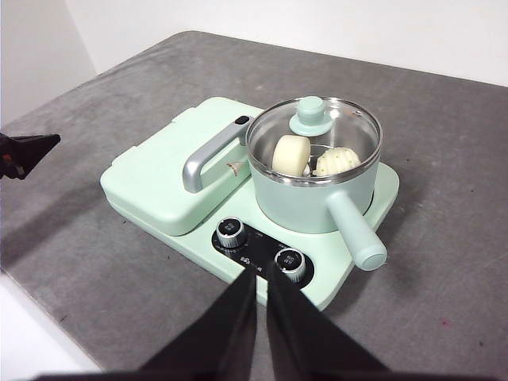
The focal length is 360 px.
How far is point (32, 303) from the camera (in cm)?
47.0
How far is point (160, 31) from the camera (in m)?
1.208
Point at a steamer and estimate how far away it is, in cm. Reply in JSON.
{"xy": [313, 170], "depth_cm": 45.2}
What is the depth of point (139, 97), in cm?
83.8
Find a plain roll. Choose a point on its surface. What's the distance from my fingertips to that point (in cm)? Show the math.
Where the fingertips would meet: pixel (263, 275), depth ~ 12.3 cm
Plain roll: pixel (291, 155), depth ~ 43.5 cm
Forward = object depth - fingertip depth = 43.5 - 12.3 = 31.2 cm
Right of the fingertips ~ 3.7 cm
Down from the fingertips ~ -7.1 cm
Total distance = sqrt(forward**2 + right**2 + down**2) = sqrt(31.2**2 + 3.7**2 + (-7.1)**2) = 32.2 cm
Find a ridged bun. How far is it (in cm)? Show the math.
Location: (340, 163)
Edge pixels: (317, 165), (357, 156)
Span in pixels = sqrt((357 - 317)**2 + (165 - 156)**2) = 41 px
Real span ~ 4.8 cm
Distance = focal length * real span / span in pixels = 360 * 4.8 / 41 = 42.1 cm
